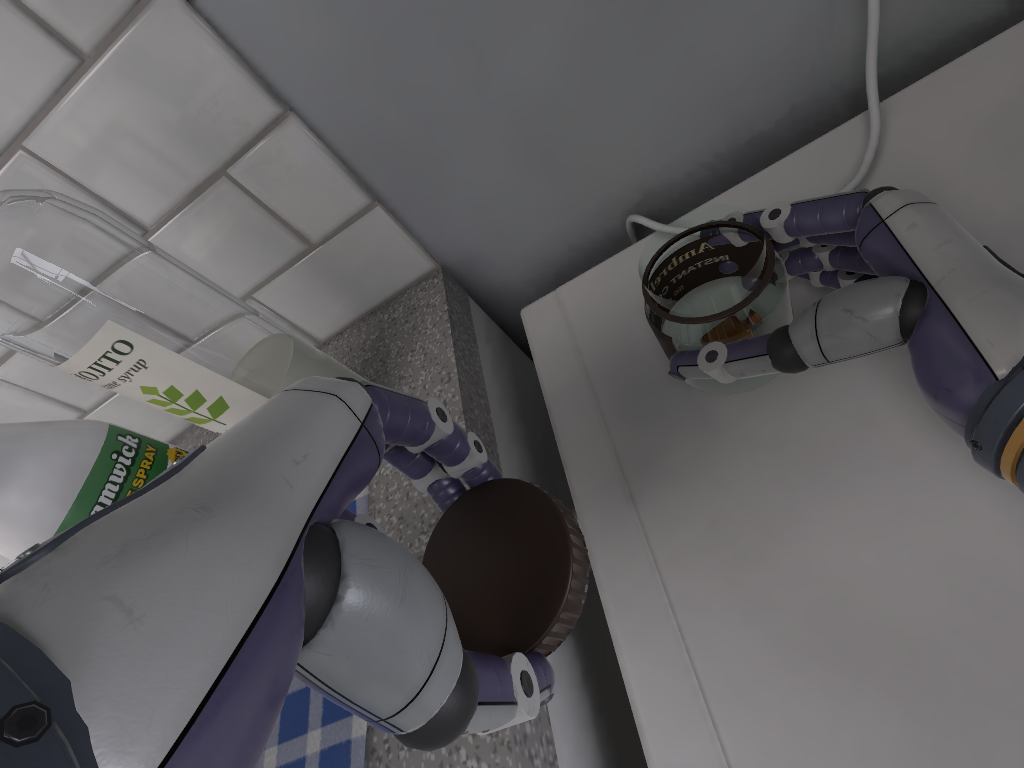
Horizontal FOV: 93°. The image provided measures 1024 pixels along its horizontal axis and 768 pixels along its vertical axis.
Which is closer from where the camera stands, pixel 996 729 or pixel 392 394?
pixel 392 394

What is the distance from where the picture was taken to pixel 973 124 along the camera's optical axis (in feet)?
0.985

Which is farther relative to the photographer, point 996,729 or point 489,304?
point 489,304

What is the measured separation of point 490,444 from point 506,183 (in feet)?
0.650

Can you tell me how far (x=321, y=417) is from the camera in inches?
4.42

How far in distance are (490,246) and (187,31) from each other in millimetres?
230

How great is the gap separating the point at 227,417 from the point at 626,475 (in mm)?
240

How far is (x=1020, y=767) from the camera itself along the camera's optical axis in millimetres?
180

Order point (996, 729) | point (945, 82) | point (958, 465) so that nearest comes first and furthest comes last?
point (996, 729) → point (958, 465) → point (945, 82)

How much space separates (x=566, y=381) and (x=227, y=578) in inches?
12.24

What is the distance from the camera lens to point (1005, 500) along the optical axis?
21.5cm

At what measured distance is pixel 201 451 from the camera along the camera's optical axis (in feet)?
0.324

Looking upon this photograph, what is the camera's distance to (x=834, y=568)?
0.769 feet

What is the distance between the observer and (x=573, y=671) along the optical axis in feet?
0.966

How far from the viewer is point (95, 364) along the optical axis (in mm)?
232

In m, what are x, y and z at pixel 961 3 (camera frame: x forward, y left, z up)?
(0.332, -0.305, 0.258)

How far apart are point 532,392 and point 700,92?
0.280m

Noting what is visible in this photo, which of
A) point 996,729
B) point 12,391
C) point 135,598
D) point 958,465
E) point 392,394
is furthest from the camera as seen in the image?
point 12,391

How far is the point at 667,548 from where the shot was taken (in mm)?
277

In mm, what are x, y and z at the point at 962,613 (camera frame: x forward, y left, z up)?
(206, -189, -97)

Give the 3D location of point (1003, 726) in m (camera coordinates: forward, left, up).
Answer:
(0.186, -0.187, -0.130)

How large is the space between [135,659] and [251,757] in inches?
0.97

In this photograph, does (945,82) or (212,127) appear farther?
(945,82)
